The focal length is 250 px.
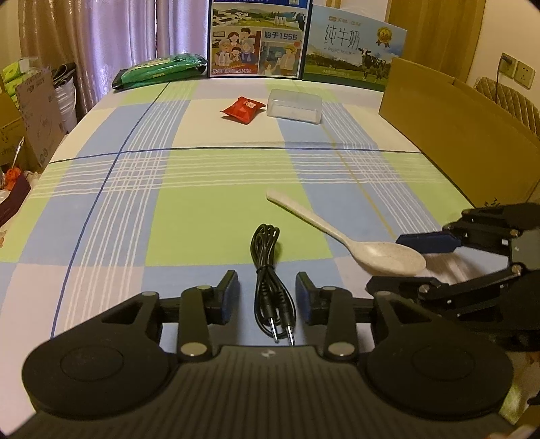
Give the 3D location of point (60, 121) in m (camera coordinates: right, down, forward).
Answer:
(-1.072, -0.490, 0.901)

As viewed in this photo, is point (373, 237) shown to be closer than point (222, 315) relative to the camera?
No

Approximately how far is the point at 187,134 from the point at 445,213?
1.135 feet

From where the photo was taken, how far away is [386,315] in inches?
2.95

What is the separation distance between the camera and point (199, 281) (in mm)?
170

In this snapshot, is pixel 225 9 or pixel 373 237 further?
pixel 225 9

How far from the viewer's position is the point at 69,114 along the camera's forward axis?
0.98 meters

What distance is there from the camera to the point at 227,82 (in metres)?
0.48

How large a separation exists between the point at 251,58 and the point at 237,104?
9.23 inches

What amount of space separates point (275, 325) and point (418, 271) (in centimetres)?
11.4

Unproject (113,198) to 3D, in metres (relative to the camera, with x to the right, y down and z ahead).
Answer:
(-0.155, -0.017, 0.219)

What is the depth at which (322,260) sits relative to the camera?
19.2cm

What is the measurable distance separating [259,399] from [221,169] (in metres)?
0.24

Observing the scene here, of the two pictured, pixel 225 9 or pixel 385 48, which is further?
pixel 385 48

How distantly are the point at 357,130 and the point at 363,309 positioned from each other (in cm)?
35.2

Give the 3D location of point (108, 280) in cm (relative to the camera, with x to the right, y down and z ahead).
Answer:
(-12.0, 4.8, 15.8)

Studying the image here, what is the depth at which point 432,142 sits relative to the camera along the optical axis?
328 millimetres

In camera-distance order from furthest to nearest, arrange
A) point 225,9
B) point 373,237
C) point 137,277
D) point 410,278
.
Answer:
1. point 225,9
2. point 373,237
3. point 137,277
4. point 410,278

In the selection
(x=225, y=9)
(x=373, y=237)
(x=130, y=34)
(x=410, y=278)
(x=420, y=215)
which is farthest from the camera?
(x=130, y=34)

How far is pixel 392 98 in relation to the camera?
395 mm

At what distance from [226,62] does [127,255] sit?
1.600 ft

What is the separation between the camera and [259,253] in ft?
0.56

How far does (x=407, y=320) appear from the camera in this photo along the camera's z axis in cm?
7.7
